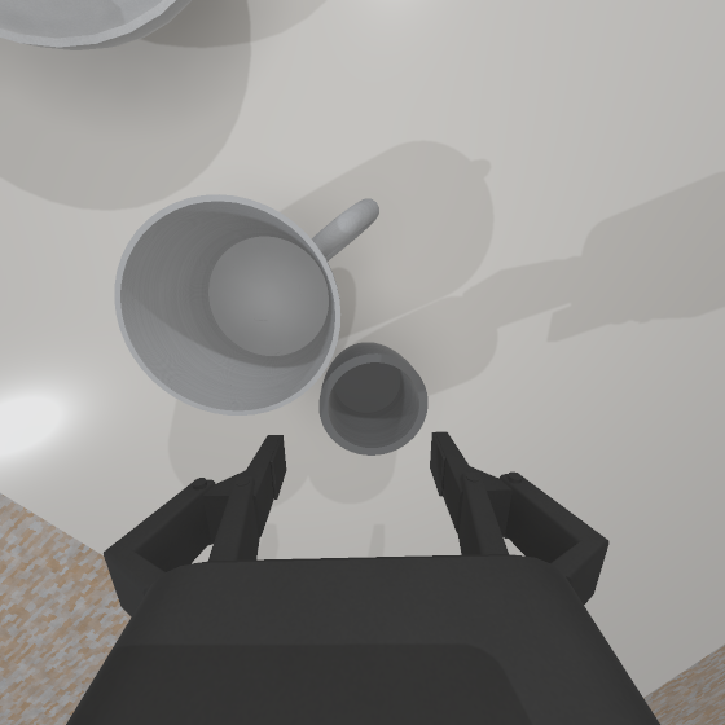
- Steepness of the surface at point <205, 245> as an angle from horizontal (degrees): 85°
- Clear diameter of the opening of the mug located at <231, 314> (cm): 8cm
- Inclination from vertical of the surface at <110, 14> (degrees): 56°
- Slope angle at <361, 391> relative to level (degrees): 0°
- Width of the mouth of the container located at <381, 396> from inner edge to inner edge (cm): 5cm
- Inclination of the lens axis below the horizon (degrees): 74°
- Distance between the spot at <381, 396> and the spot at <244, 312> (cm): 11cm
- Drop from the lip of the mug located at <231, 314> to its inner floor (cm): 8cm
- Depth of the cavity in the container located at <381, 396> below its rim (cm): 4cm
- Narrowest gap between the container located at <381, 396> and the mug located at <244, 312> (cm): 1cm
